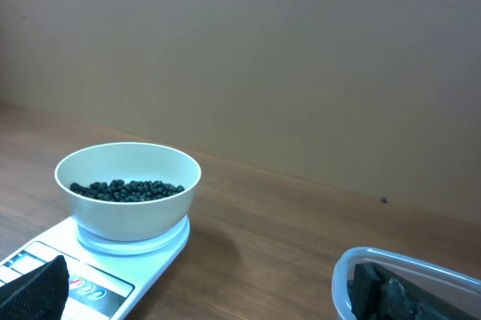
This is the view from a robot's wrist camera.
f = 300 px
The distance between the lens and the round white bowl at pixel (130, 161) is 0.43 m.
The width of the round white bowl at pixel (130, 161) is 0.13 m.
